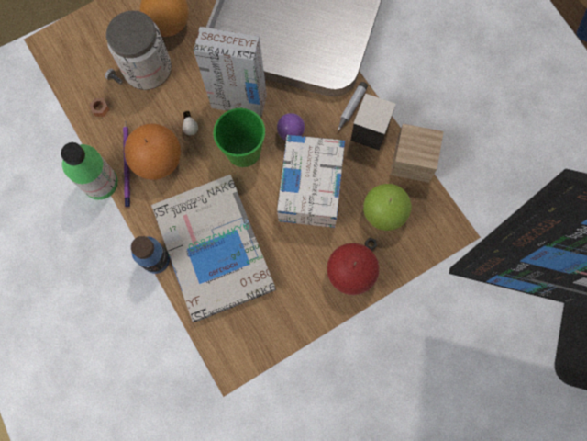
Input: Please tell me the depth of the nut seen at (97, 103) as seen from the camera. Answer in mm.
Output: 1010 mm
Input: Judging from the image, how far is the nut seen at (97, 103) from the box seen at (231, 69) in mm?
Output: 269 mm
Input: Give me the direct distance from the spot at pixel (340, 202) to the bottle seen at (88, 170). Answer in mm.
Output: 372 mm
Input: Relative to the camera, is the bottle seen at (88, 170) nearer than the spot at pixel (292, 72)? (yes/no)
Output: Yes
